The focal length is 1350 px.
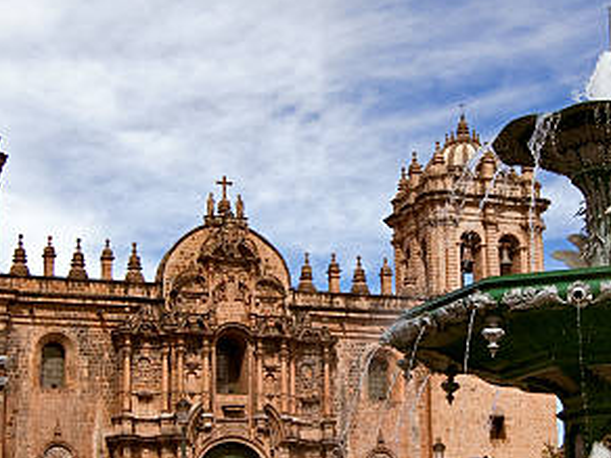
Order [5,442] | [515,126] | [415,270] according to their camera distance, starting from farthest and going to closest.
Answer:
1. [415,270]
2. [5,442]
3. [515,126]

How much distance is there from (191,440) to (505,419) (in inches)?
346

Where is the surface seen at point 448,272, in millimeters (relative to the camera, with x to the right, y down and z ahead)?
(3929, 1204, 36966)

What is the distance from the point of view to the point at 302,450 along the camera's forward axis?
33.8 m

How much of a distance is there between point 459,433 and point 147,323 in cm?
877

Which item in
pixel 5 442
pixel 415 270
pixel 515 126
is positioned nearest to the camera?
pixel 515 126

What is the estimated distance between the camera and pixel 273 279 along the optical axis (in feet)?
115

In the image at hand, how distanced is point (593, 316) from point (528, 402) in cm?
2645

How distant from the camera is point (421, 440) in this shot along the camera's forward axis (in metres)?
35.5

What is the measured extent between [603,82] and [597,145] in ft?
2.00

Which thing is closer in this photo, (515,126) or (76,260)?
(515,126)

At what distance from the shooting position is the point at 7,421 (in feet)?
106

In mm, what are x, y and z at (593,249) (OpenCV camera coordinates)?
(2632, 191, 12303)

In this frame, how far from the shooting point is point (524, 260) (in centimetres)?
3793

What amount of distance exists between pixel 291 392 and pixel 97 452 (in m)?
5.07

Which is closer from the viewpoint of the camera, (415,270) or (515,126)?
(515,126)

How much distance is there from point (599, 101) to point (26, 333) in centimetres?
2339

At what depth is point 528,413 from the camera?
36354 mm

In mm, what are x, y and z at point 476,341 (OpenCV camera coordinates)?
(1459, 966, 11514)

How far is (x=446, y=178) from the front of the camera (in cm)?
3773

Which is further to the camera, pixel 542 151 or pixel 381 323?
pixel 381 323

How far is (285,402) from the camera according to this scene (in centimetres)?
3399

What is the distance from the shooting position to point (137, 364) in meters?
33.5
